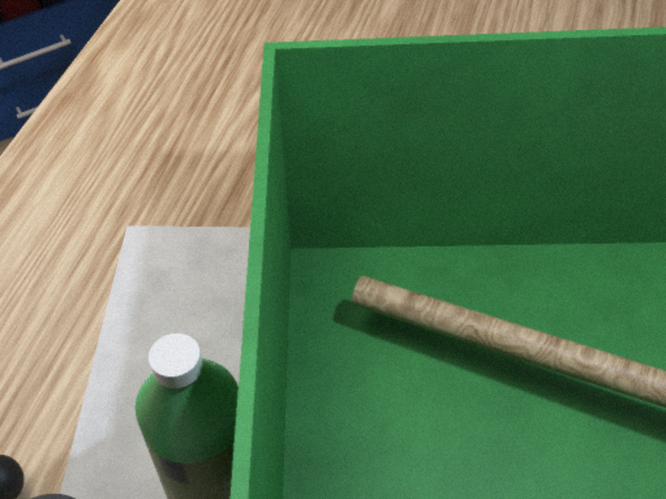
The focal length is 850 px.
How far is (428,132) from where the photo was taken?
66.5 cm

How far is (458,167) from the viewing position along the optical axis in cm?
69.4

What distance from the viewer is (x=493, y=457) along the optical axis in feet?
2.08

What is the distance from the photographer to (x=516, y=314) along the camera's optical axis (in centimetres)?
71.7

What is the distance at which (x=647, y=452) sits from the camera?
63.5 cm

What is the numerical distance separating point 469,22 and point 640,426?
1.714 feet

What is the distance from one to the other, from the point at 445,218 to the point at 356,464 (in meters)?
0.23

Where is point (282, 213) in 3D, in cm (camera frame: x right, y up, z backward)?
(-3.9, 2.8, -65.3)

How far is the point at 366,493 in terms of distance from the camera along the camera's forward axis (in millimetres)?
614

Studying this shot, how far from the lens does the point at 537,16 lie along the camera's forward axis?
0.99m

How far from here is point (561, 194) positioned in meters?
0.72

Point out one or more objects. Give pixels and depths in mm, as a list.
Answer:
- hammer (626, 377): 606 mm
- bottle (189, 429): 501 mm

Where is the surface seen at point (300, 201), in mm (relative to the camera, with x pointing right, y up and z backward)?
(-28, 41, -721)

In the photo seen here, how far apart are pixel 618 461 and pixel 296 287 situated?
0.946 ft
